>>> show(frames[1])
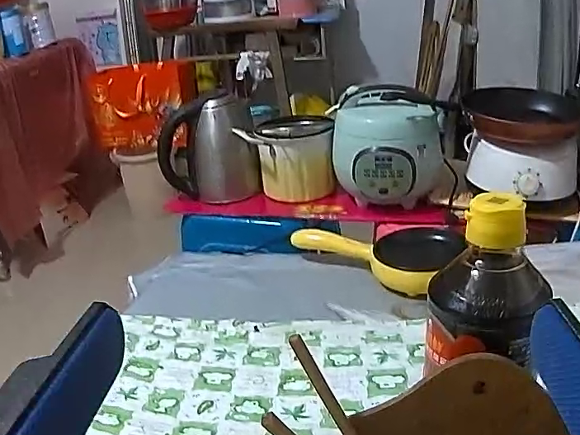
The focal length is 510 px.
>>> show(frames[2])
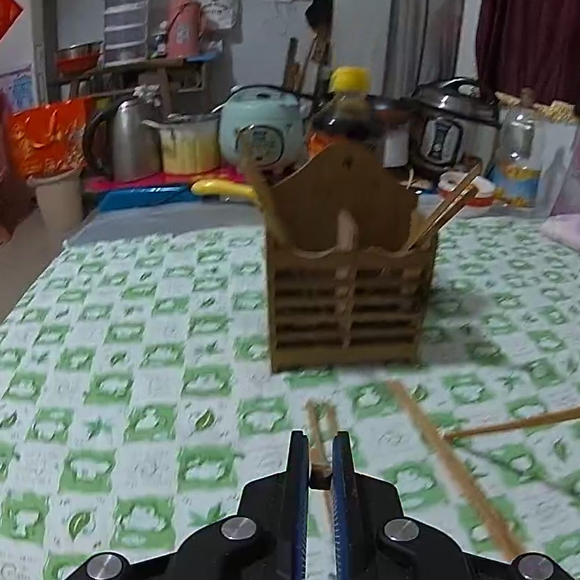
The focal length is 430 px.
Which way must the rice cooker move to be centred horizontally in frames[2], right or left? left
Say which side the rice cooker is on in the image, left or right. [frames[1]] right
